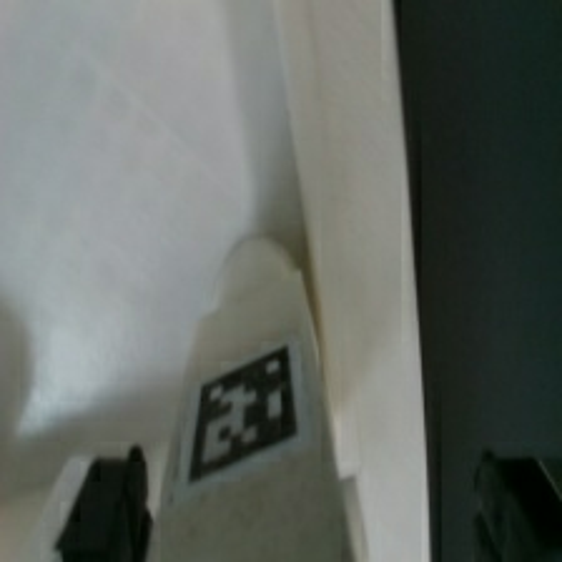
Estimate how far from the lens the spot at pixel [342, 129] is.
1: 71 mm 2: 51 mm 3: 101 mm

3

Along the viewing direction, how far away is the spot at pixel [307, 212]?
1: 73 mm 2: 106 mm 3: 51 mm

2

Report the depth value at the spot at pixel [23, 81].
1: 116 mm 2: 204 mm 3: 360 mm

1

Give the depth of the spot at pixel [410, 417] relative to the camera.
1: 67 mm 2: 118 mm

2

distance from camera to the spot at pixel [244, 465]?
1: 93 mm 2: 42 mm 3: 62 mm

3

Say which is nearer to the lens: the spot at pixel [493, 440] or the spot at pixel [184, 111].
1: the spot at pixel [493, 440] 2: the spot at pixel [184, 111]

2

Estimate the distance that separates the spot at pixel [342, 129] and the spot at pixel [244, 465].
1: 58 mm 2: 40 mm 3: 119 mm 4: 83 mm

1

